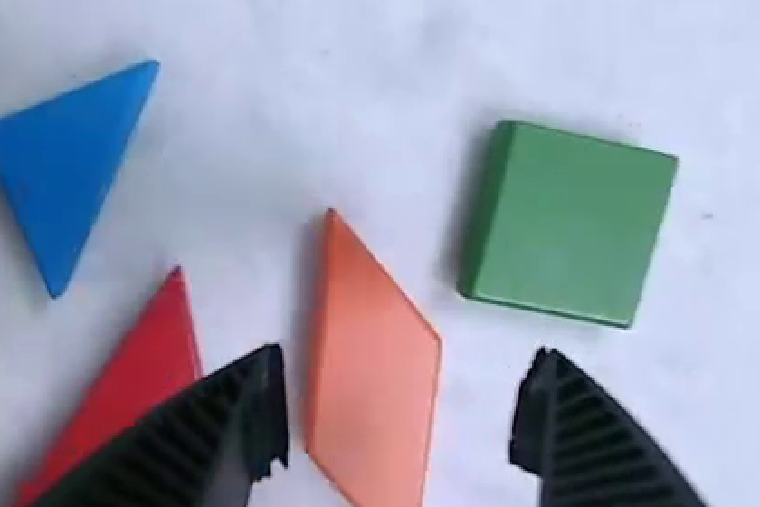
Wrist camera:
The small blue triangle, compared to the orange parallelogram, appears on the left side in the image.
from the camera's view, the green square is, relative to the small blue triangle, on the right.
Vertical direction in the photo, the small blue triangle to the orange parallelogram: down.
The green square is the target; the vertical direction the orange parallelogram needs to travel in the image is up.
